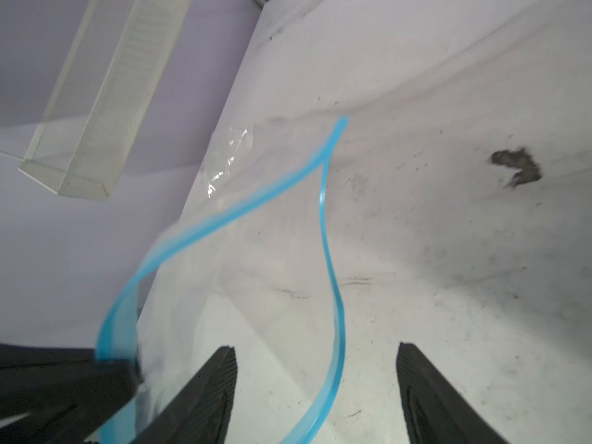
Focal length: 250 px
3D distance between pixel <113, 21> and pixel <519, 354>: 0.627 metres
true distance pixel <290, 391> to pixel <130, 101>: 0.410 metres
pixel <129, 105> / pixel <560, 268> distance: 0.493 metres
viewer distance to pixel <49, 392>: 0.087 metres
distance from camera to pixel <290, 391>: 0.239 metres
